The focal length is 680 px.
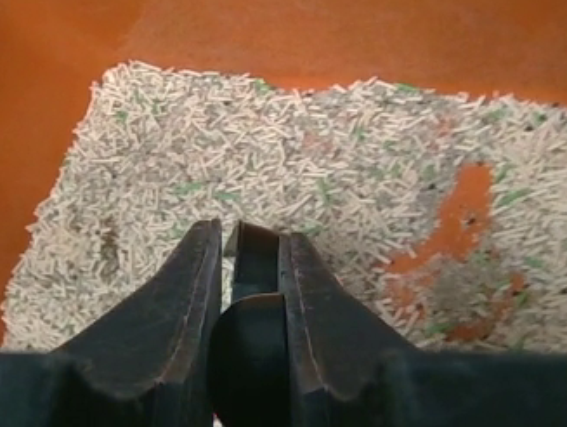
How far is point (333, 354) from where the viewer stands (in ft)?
0.27

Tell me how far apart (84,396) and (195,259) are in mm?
81

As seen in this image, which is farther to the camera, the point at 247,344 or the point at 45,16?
the point at 45,16

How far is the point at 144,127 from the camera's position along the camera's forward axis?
0.37 m

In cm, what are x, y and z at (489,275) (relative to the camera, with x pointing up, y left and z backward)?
(-2.2, -7.3, -24.6)

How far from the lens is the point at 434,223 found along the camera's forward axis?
264 mm

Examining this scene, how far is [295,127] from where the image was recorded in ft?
1.04

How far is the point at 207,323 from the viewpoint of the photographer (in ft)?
0.34

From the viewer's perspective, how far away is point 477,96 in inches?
10.61

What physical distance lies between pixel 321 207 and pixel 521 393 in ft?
0.85

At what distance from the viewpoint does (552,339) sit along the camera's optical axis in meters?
0.23

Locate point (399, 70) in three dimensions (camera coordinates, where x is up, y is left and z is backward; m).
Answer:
(0.059, -0.048, -0.279)

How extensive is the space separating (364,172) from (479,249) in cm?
6.0

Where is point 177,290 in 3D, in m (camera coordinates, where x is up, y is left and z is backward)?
(-0.012, 0.016, -0.105)

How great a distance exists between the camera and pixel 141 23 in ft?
1.08

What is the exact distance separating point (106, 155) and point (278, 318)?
286 millimetres

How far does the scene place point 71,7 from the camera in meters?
0.34

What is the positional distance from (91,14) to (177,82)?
0.189 feet

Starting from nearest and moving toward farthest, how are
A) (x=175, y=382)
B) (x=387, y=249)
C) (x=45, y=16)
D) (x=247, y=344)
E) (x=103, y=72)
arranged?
(x=175, y=382) < (x=247, y=344) < (x=387, y=249) < (x=45, y=16) < (x=103, y=72)

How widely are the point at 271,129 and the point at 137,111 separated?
9.3cm

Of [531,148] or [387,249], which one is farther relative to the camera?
[387,249]

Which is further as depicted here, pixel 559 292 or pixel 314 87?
pixel 314 87

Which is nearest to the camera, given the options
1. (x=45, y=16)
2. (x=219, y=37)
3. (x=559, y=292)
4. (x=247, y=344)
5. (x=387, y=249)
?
(x=247, y=344)
